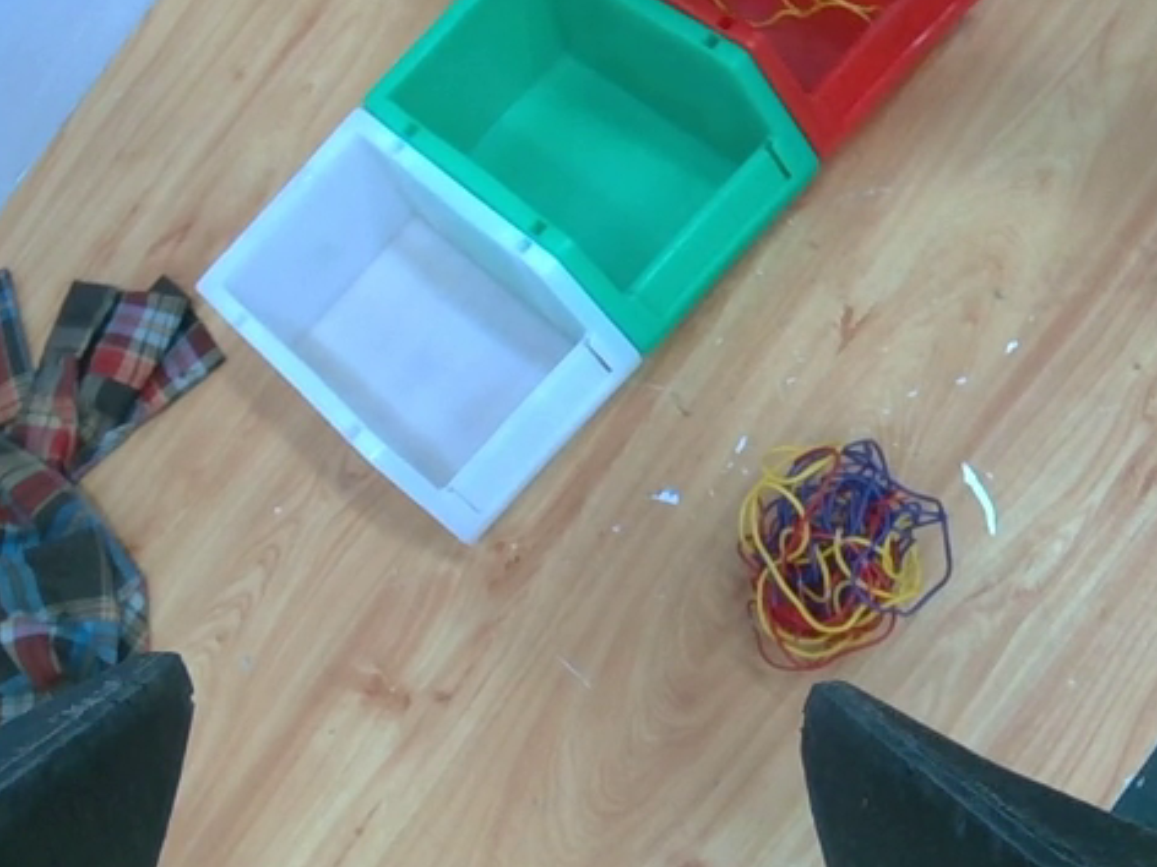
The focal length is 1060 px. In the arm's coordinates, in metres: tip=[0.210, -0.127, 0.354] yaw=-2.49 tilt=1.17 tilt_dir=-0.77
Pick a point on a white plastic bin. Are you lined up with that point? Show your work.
White plastic bin: at (415, 317)
Going straight down, the gripper lands at: (751, 800)
Offset right in the image ≈ -0.163 m
Offset up in the image ≈ 0.251 m
Image right, in the arm's axes = (cos(yaw), sin(yaw)) = (cos(-2.49), sin(-2.49)) = (-0.795, -0.606)
Image up, in the arm's axes = (-sin(yaw), cos(yaw)) = (0.606, -0.795)
Move = offset right × image right + offset up × image up = -0.163 × (-0.795, -0.606) + 0.251 × (0.606, -0.795) = (0.282, -0.101) m
New position = tip + move = (0.210, -0.127) + (0.282, -0.101) = (0.492, -0.228) m
Length of the move = √(0.282² + (-0.101)²) = 0.300 m
Lined up (within 0.02 m)? 0.300 ≥ 0.02, so no
